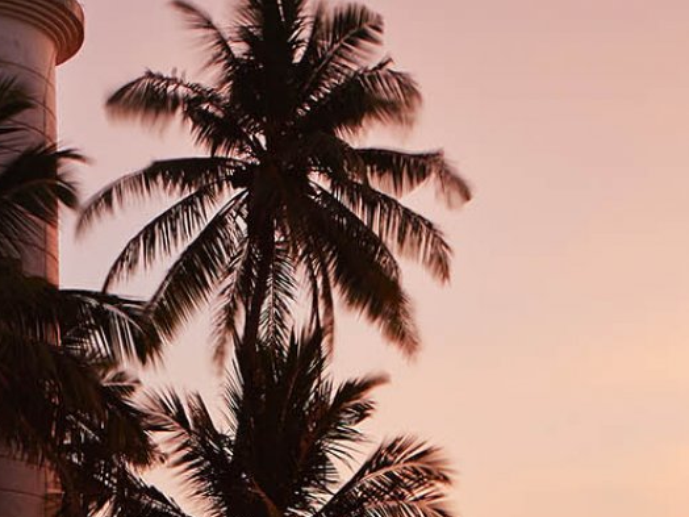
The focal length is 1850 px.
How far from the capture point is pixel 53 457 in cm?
2332

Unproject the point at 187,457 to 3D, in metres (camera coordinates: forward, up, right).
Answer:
(25.63, -2.77, -2.19)

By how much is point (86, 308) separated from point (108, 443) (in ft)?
6.04

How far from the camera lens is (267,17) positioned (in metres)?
29.1

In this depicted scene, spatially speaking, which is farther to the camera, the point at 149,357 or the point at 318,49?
the point at 318,49

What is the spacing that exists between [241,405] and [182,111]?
550cm

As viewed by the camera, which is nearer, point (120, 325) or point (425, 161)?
point (120, 325)

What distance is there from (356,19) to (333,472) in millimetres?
7778

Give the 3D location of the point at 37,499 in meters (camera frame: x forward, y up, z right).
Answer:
(26.18, -3.43, -4.38)

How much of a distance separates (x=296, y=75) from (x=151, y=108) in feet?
7.72

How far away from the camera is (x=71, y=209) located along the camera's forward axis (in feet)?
83.5

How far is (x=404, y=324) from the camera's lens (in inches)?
1142

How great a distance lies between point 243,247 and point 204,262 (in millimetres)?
650

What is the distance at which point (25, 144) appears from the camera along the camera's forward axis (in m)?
27.2

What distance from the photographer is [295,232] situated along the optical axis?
28.1 metres

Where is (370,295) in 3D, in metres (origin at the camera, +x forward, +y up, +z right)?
(28.61, -0.57, 0.39)

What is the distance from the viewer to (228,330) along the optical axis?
1126 inches

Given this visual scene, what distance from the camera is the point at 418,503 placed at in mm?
25712

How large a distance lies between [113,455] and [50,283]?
2470 millimetres

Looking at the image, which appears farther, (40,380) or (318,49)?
(318,49)

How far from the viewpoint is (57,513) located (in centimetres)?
2482
